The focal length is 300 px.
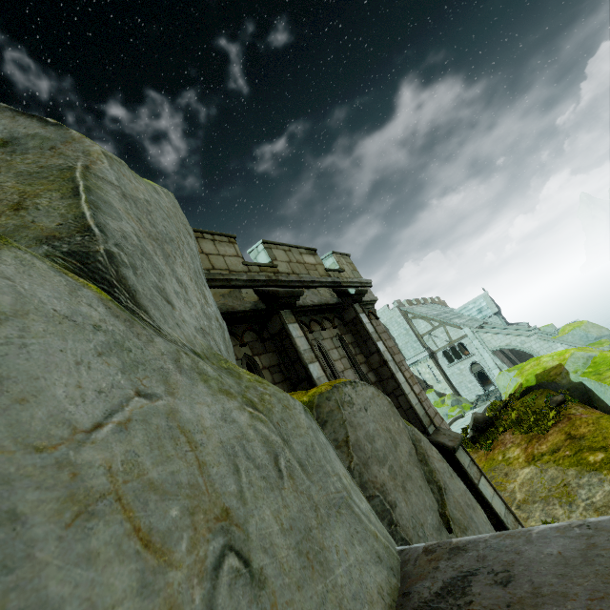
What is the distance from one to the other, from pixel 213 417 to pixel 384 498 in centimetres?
305

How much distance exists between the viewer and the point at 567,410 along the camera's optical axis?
42.0 ft

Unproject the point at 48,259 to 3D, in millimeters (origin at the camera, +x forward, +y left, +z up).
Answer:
(1496, 1260, 222)

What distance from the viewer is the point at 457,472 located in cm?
708

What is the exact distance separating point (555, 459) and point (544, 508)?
2.03 meters

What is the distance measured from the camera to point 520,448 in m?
13.2

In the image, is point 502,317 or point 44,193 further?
point 502,317

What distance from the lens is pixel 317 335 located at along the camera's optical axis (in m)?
7.56

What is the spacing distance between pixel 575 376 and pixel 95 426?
1888cm

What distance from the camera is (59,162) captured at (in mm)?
2293

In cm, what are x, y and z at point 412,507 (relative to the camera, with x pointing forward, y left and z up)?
(377, -132, -250)

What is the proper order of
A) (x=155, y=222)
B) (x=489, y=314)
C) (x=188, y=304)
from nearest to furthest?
(x=188, y=304), (x=155, y=222), (x=489, y=314)

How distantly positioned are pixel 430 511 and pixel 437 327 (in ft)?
116

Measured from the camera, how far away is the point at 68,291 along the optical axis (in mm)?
1282

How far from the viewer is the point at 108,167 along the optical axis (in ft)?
8.59

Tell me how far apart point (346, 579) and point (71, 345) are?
159 centimetres

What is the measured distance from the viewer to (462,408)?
99.0 ft

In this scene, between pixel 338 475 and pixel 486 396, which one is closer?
pixel 338 475

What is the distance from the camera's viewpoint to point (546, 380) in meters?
14.9

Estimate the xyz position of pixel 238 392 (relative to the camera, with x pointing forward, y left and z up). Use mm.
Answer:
(1831, 398, -524)

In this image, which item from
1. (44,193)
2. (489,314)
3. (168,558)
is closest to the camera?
(168,558)

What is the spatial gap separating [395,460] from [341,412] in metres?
0.99

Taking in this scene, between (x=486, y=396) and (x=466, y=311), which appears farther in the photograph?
(x=466, y=311)
